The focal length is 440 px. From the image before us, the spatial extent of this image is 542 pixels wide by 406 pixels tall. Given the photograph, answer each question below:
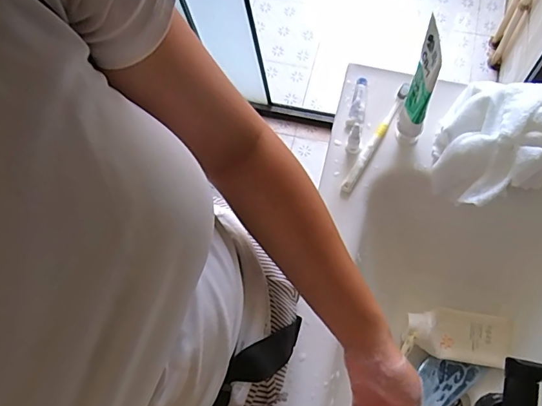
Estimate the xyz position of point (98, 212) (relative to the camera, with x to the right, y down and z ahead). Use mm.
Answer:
(-70, 5, 199)

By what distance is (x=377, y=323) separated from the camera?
0.400 m

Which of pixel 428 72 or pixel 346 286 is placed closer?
pixel 346 286

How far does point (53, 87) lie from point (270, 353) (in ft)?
0.921

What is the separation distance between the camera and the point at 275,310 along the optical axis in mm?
431

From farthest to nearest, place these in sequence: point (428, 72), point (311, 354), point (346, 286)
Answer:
1. point (311, 354)
2. point (428, 72)
3. point (346, 286)

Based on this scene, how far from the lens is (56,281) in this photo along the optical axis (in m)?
0.190

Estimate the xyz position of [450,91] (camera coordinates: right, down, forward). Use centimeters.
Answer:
(26.9, -16.6, 63.4)

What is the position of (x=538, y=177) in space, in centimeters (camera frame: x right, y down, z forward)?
(35.6, -3.4, 53.8)

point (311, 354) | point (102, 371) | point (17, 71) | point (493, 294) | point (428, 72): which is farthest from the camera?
point (493, 294)

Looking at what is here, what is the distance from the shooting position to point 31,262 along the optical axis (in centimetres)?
18.4

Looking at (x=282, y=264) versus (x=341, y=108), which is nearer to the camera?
(x=282, y=264)

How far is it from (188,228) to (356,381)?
290 mm

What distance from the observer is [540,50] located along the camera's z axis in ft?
4.079

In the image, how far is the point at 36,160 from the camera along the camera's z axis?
0.593ft

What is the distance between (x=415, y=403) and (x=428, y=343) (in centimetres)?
22.5

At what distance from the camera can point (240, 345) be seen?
37.8 cm

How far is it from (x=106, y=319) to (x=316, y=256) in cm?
22.2

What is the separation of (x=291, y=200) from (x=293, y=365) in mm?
241

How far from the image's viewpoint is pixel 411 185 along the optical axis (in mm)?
589

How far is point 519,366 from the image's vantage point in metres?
0.323

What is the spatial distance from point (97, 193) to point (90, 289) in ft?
0.135

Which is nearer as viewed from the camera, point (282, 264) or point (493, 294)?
point (282, 264)
